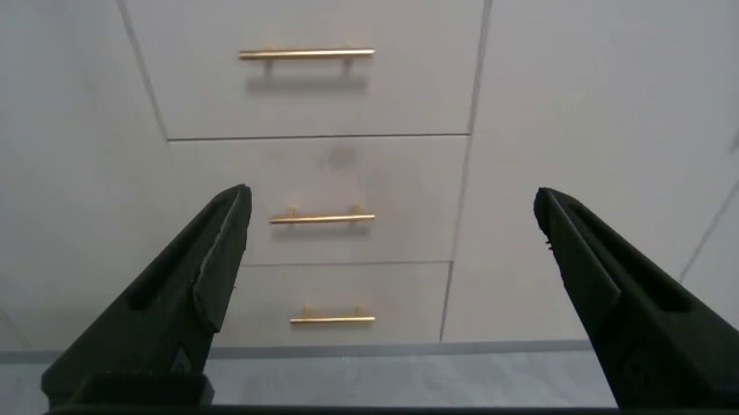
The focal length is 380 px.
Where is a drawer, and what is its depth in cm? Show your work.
Location: (398, 92)
Endpoints: (146, 69), (475, 69)
Size in the image = 475 - 146 = 329 px
True size ≈ 40.1 cm
Depth = focal length * true size / size in the image = 380 * 40.1 / 329 = 46.3 cm
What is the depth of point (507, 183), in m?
0.573
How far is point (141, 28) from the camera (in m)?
0.424
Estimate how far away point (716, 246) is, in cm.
65.5
